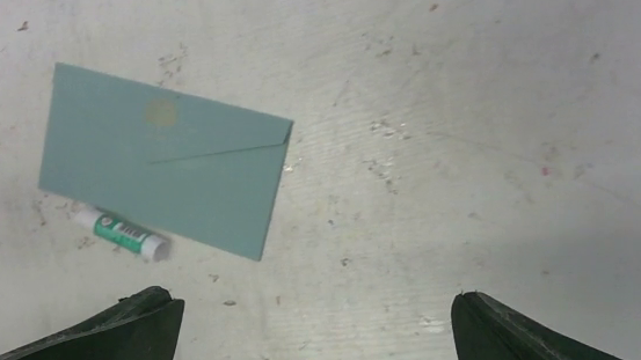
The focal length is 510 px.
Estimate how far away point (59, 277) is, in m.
0.452
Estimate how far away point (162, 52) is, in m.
0.395
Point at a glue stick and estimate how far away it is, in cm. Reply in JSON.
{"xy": [133, 237], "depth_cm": 40.9}
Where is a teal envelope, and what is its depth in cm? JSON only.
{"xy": [161, 155], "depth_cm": 40.6}
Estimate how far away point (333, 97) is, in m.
0.360
